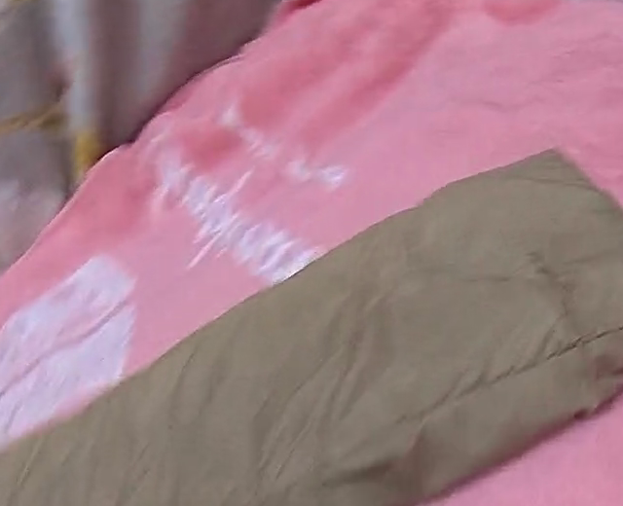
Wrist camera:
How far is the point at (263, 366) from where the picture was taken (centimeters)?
20.3 centimeters
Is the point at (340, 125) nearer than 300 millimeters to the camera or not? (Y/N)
N
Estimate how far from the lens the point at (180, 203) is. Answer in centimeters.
44.9 centimeters
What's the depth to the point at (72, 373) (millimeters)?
325 millimeters
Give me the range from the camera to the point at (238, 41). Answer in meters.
0.527 meters
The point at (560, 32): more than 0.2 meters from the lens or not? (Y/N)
Y
